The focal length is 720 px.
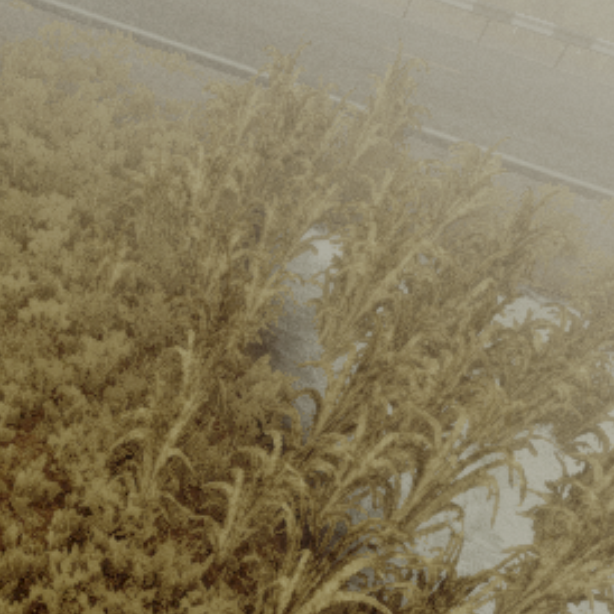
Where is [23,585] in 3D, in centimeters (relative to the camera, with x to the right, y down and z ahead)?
(-213, 211, 490)

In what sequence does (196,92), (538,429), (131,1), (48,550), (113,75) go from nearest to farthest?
(48,550) < (538,429) < (113,75) < (196,92) < (131,1)

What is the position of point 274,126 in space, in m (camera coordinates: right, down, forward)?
(-0.54, -2.36, 10.20)

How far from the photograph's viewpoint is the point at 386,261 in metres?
7.61

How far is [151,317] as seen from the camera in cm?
732

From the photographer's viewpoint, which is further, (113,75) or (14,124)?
(113,75)

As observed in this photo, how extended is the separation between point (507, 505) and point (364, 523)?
14.4ft

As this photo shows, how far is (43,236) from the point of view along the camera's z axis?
25.1 ft

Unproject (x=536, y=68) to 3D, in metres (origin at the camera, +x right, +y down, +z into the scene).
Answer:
(5.17, -5.51, 19.75)

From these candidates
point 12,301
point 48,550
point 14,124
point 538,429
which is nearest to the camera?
point 48,550

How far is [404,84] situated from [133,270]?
5455mm

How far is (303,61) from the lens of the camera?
1528 cm

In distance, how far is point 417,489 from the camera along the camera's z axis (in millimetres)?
6247

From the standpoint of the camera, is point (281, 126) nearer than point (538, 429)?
No

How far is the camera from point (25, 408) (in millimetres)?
6226

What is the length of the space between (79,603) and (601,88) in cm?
1862

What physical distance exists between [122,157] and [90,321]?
3603 mm

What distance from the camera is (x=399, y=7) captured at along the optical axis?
22034 mm

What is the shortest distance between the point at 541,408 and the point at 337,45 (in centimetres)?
1091

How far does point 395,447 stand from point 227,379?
5.89ft

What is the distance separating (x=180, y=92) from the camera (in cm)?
1287

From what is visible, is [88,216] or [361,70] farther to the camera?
[361,70]

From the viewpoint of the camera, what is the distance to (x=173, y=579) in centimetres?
502
